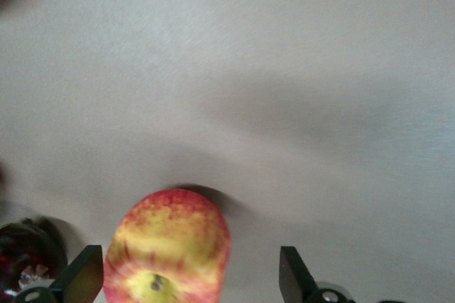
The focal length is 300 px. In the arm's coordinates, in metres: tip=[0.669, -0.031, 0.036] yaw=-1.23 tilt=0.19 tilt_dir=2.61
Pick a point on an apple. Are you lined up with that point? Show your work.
Apple: at (166, 258)
Going straight down, the gripper lands at: (191, 262)
Error right in the picture ≈ -0.006 m
Error up in the picture ≈ 0.015 m
Picture right, in the arm's axes = (cos(yaw), sin(yaw)) = (cos(-1.23), sin(-1.23)) = (0.334, -0.942)
Picture up, in the arm's axes = (-sin(yaw), cos(yaw)) = (0.942, 0.334)
Move = error right · picture right + error up · picture up = -0.006 · (0.334, -0.942) + 0.015 · (0.942, 0.334) = (0.012, 0.011) m
New position = tip + move = (0.669, -0.031) + (0.012, 0.011) = (0.681, -0.020) m
Length of the move = √(0.012² + 0.011²) = 0.016 m
Lined up (within 0.02 m)? 0.016 < 0.02, so yes
